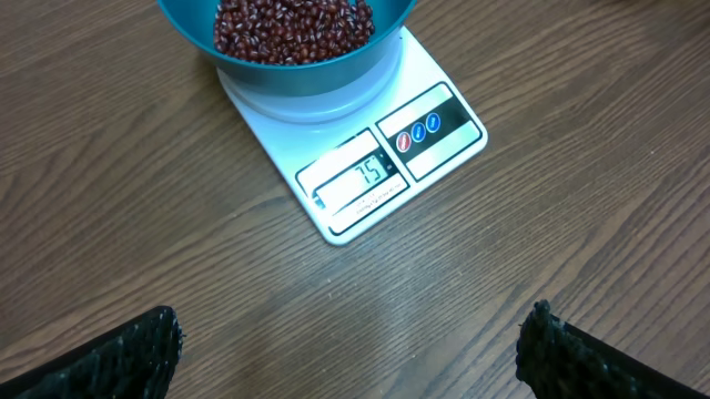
* **the white scale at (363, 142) side-to-side offset from the jaws:** right 0.2 in
* **end effector to the white scale axial:** 7.6 in
